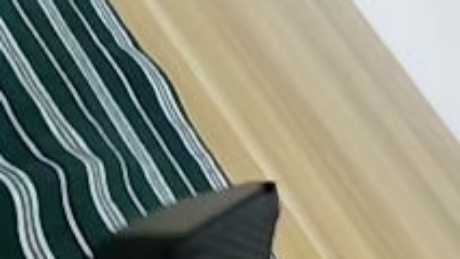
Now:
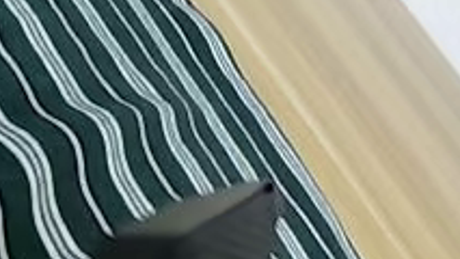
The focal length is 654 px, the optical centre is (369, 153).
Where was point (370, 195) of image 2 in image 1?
[327, 247]
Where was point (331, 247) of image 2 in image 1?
out of view
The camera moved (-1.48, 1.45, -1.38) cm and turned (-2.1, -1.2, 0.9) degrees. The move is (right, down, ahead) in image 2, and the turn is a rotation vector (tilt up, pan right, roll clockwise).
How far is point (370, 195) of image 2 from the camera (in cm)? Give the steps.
In image 1: (327, 247)
Lens distortion: small
With the camera's turn undone = (327, 247) rotated by (2.1, 1.2, -0.9) degrees = (342, 223)
Disparity in x = 342 - 370 = -28 px
Pixels from centre = 342 - 369 = -27 px
Depth = (focal length * move right - pixels from centre * move ahead) / disparity = (654 * (-1.48) - (-27) * (-1.38)) / (-28) = (-967.92 - 37.26) / (-28) = -1005.18 / (-28) = 35.9 cm
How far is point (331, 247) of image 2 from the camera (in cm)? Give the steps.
In image 1: out of view, so can't triangulate
Depth: about 29.9 cm
